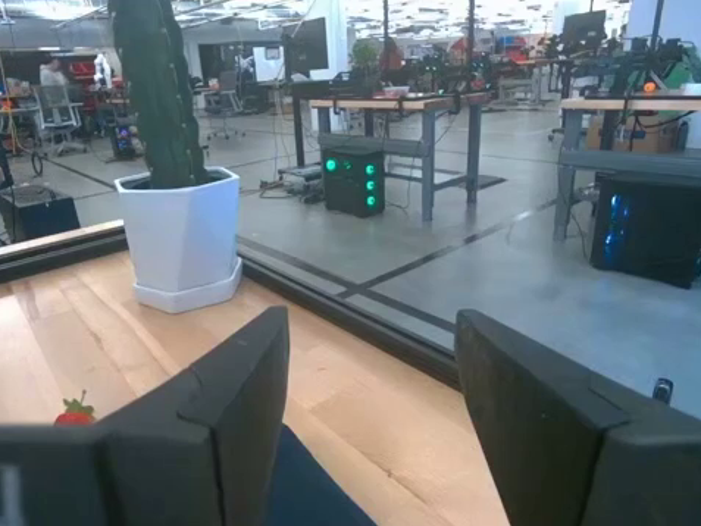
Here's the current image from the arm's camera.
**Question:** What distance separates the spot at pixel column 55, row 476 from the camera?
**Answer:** Approximately 3.4 cm

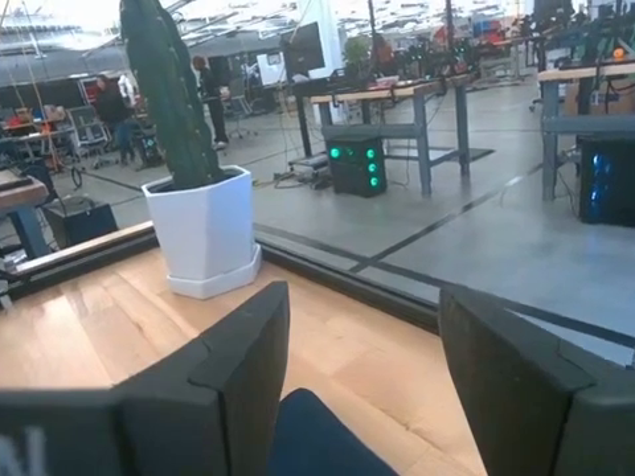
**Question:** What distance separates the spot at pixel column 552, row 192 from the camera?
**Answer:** Approximately 258.3 cm

